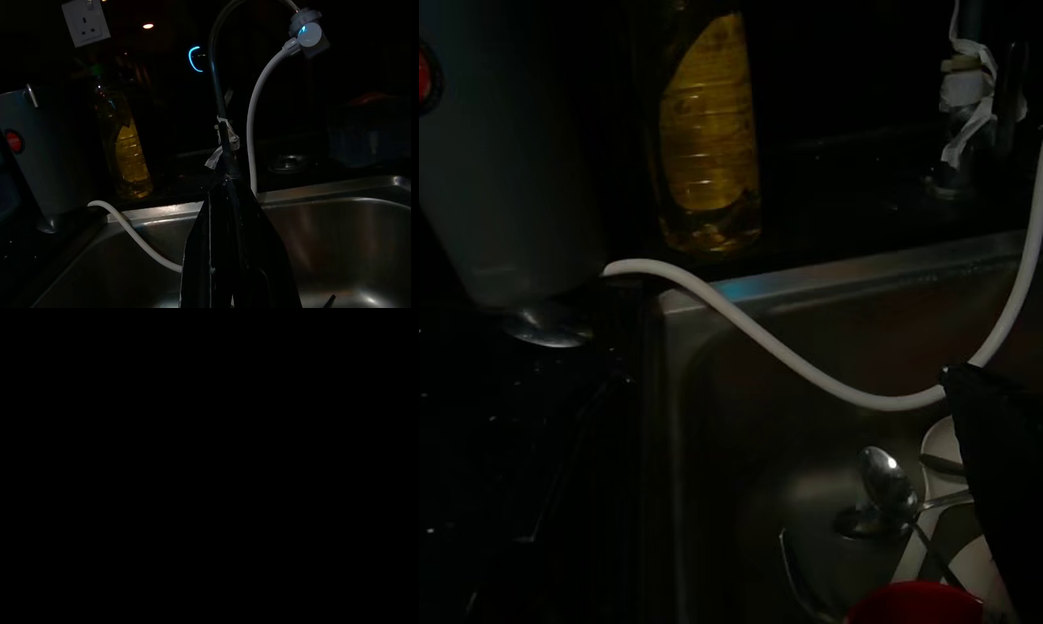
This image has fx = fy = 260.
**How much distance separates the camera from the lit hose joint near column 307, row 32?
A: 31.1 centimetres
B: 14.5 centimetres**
A

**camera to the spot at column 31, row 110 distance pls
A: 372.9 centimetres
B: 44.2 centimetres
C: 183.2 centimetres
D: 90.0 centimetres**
B

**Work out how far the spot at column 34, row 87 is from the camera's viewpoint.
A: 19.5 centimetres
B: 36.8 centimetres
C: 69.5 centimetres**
B

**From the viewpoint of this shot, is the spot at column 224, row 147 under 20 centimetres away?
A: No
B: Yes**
A

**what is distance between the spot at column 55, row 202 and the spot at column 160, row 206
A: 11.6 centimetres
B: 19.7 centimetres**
B

